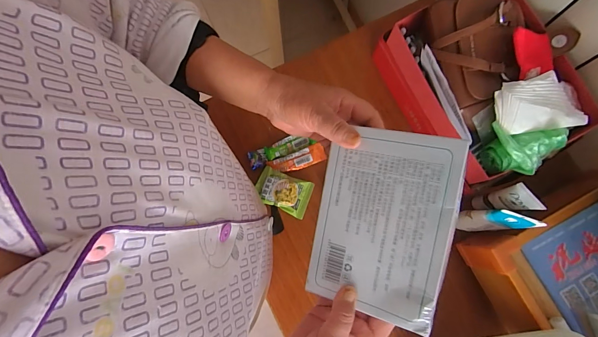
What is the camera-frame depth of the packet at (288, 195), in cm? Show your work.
Opposite edges: (256, 182), (308, 202)
Real size across the line of sight ≈ 9.6 cm
Apparent size = √((308 − 256)² + (202 − 182)²) = 56 px
Focal length ≈ 310 px
Distance from the camera = focal length × real size / apparent size = 310 × 9.6 / 56 = 53.1 cm
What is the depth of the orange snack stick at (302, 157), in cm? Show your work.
Opposite edges: (273, 168), (325, 148)
Real size across the line of sight ≈ 9.9 cm
Apparent size = √((325 − 273)² + (168 − 148)²) = 56 px
Distance from the camera = focal length × real size / apparent size = 310 × 9.9 / 56 = 54.8 cm
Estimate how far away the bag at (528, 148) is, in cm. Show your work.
Opposite edges: (477, 157), (569, 130)
Real size across the line of sight ≈ 13.7 cm
Apparent size = √((569 − 477)² + (157 − 130)²) = 96 px
Distance from the camera = focal length × real size / apparent size = 310 × 13.7 / 96 = 44.2 cm
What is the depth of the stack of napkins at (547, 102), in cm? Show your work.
Opposite edges: (496, 121), (581, 110)
Real size across the line of sight ≈ 11.7 cm
Apparent size = √((581 − 496)² + (121 − 110)²) = 86 px
Distance from the camera = focal length × real size / apparent size = 310 × 11.7 / 86 = 42.2 cm
